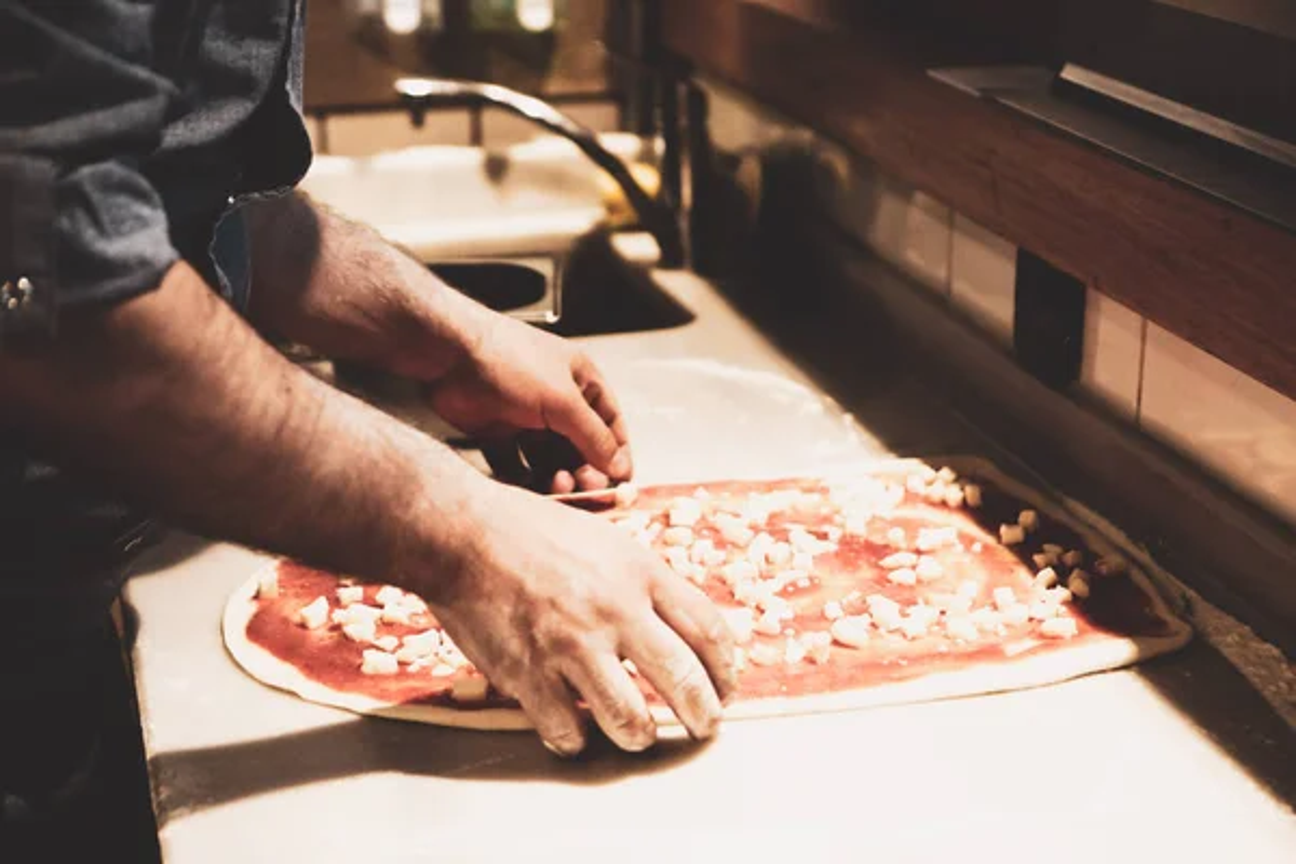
For pixel [869, 515] and the flat pizza dough, whose distance to the camera is larger? Tell me briefly.
The farther one is pixel [869, 515].
the depth at the raw pizza? A rough figure will do. Tell me briefly.
Close to 5ft.
does the camera sit more than 5ft from pixel [759, 262]
Reply YES or NO.
YES
depth of pixel [439, 547]
A rough figure will do. Tell me briefly.
It's roughly 5ft from the lens.
Estimate how far from the lens pixel [776, 297] is. A rough figure will do. Tell me briefly.
About 7ft.
I'd like to know the distance between the flat pizza dough at [787, 707] and pixel [869, 515]. A rough figure will do. Tell me briefly.
1ft
